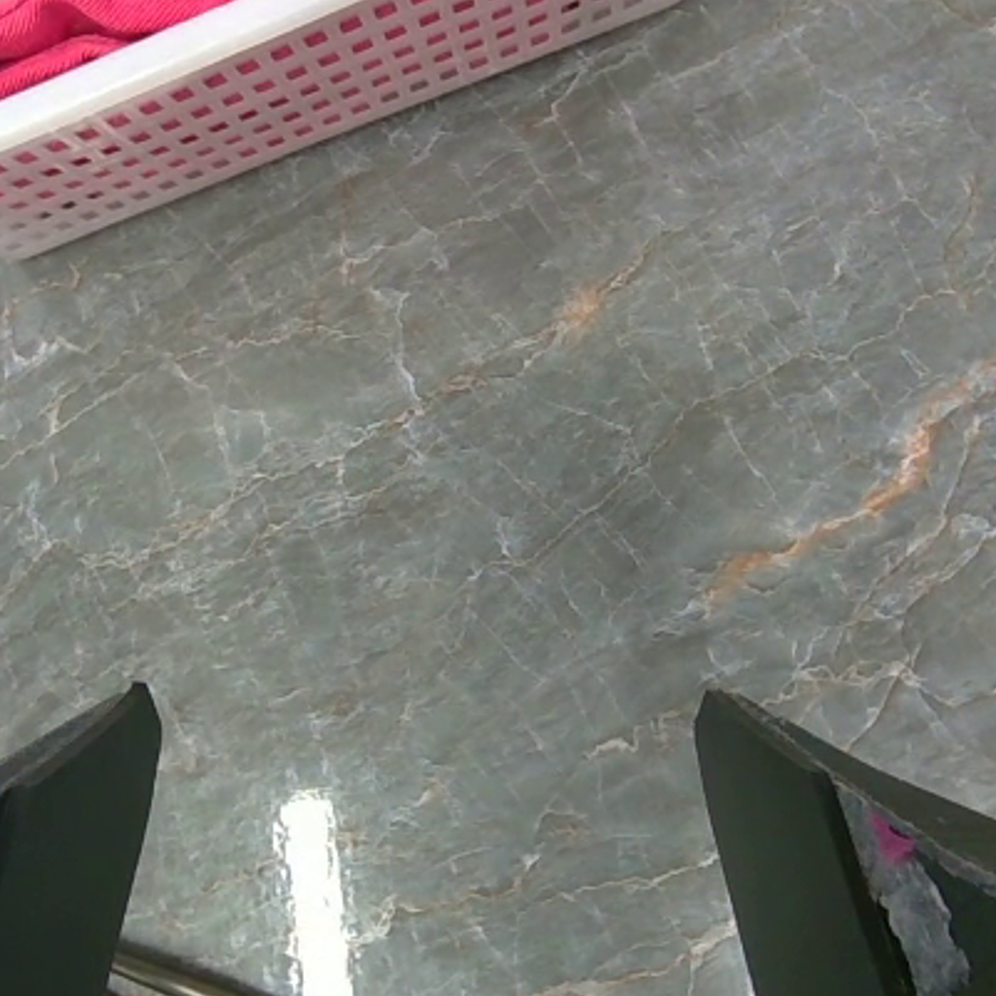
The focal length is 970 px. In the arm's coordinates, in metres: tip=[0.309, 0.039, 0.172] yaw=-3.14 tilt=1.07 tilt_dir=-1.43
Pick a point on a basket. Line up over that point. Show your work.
Basket: pixel (289, 68)
Where the gripper would land: (554, 742)
Error right in the picture ~ -0.063 m
Error up in the picture ~ 0.192 m
Picture right, in the arm's axes = (cos(yaw), sin(yaw)) = (cos(-3.14), sin(-3.14)) = (-1.000, -0.002)
Picture up, in the arm's axes = (-sin(yaw), cos(yaw)) = (0.002, -1.000)
Move = error right * picture right + error up * picture up = -0.063 * (-1.000, -0.002) + 0.192 * (0.002, -1.000) = (0.063, -0.192) m
New position = tip + move = (0.309, 0.039) + (0.063, -0.192) = (0.372, -0.153) m
Distance to move = sqrt(0.063**2 + (-0.192)**2) = 0.202 m
Already lined up (within 0.02 m)? 0.202 >= 0.02, so no
